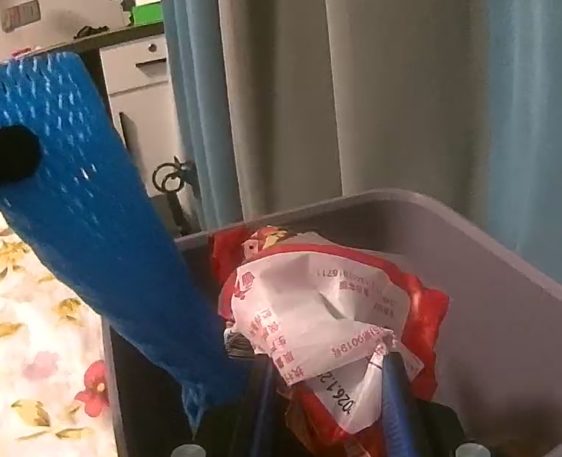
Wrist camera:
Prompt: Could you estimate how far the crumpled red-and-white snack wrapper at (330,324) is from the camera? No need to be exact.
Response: About 119 mm.

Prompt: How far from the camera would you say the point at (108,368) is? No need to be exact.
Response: About 194 mm.

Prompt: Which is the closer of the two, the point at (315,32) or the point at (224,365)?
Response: The point at (224,365).

